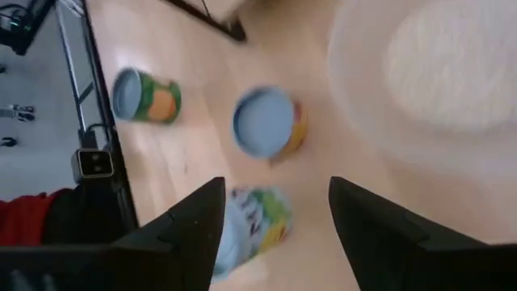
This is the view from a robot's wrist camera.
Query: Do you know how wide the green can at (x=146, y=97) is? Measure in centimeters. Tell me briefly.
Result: 5.3 cm wide.
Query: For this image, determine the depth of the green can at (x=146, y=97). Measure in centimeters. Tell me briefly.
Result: Around 29.5 cm.
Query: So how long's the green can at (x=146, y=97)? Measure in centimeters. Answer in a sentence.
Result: I make the green can at (x=146, y=97) about 8.3 cm.
